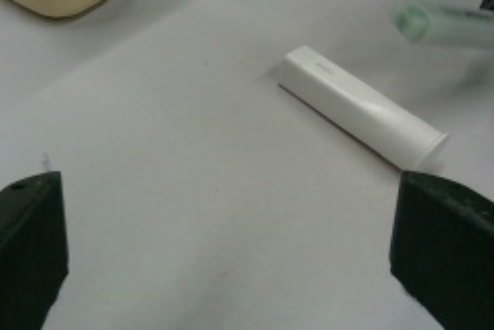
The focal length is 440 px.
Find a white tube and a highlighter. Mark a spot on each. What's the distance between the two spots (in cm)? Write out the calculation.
White tube: pixel (358, 106), depth: about 21.6 cm
Highlighter: pixel (466, 23), depth: about 21.7 cm
Difference across the image: about 6.8 cm
Depth difference = 21.7 - 21.6 = 0.1 cm
Total distance = sqrt(difference across the image^2 + depth difference^2) = sqrt(6.8^2 + 0.1^2) = 6.8 cm
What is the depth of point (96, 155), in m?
0.206
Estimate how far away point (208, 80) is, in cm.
24.8
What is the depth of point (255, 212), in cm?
19.5
